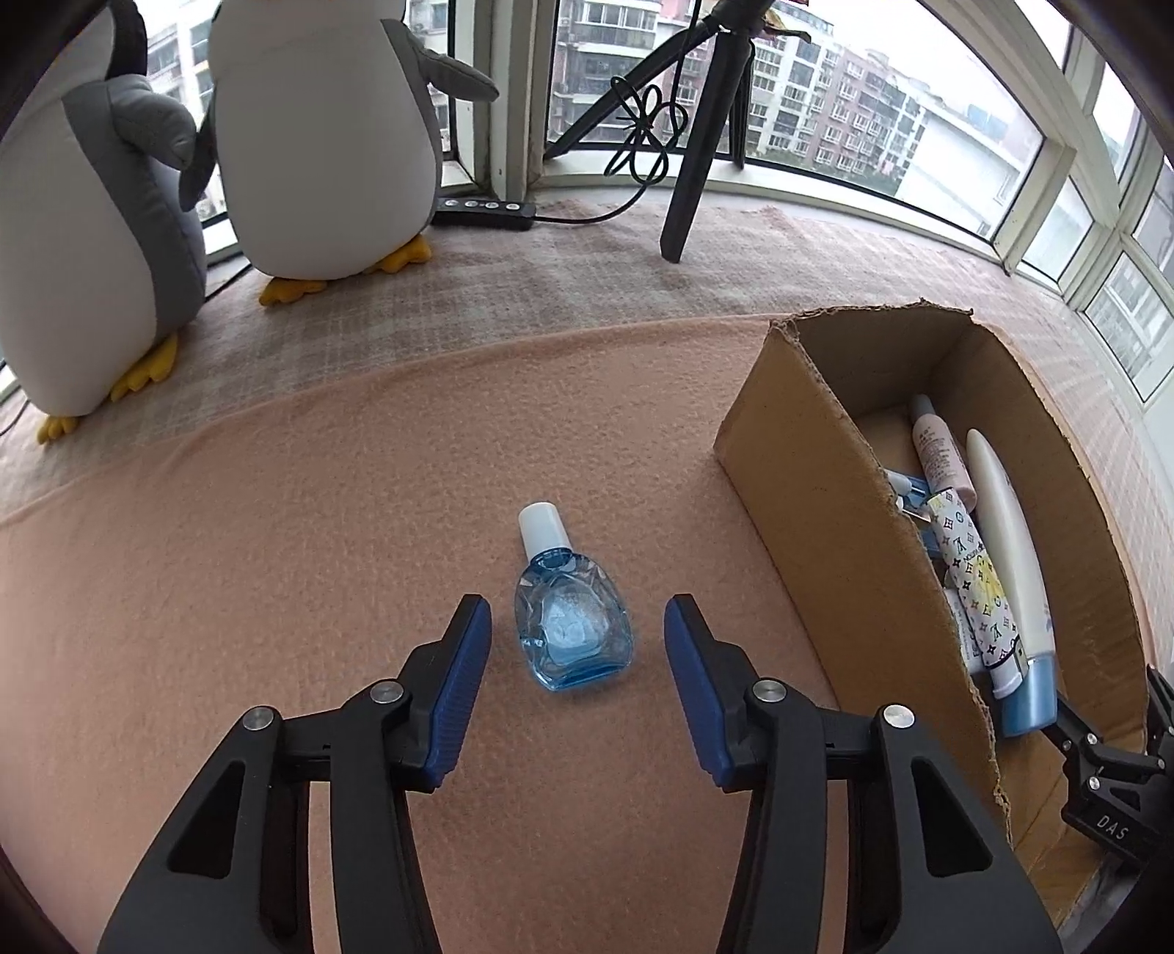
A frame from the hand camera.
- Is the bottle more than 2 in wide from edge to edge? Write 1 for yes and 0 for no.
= 0
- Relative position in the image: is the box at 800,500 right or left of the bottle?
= right
